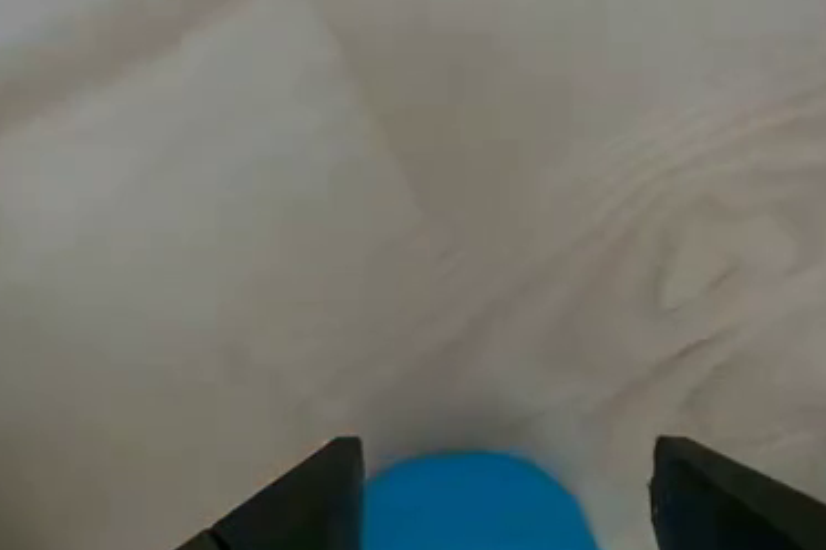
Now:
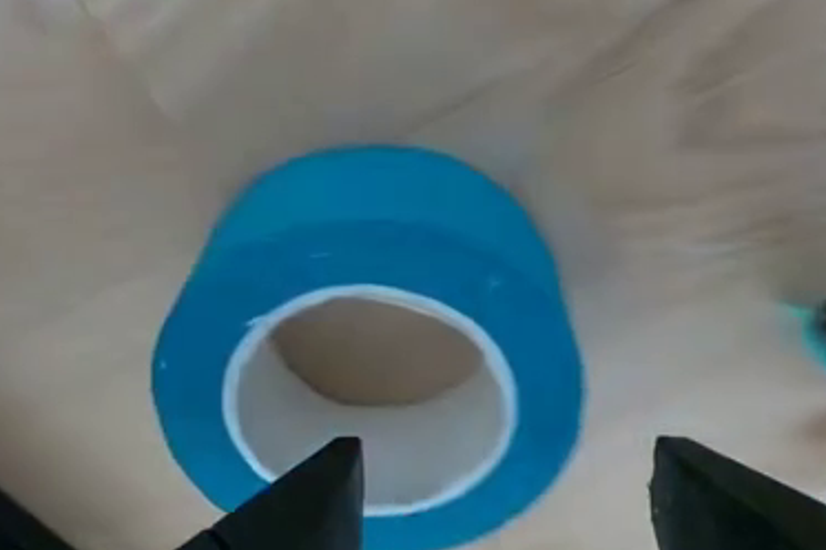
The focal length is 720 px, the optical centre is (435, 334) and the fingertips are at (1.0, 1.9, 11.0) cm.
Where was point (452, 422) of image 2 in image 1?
out of view
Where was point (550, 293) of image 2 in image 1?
[590, 548]
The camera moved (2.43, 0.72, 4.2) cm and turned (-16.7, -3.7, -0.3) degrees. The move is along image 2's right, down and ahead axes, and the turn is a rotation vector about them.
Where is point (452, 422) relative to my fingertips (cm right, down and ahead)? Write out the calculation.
Same point in image 1: out of view, so can't triangulate
Estimated depth ≈ 11.9 cm
Right of the camera = (x - centre x) * depth / focal length = (452 - 435) * 11.9 / 720 = 0.3 cm
Down from the camera = (y - centre y) * depth / focal length = (422 - 334) * 11.9 / 720 = 1.5 cm
From the fingertips = (right, down, depth) - fingertips = (0.3, 1.5, 11.9) - (1.0, 1.9, 11.0) = (-0.7, -0.4, 0.9) cm
Between the fingers? maybe
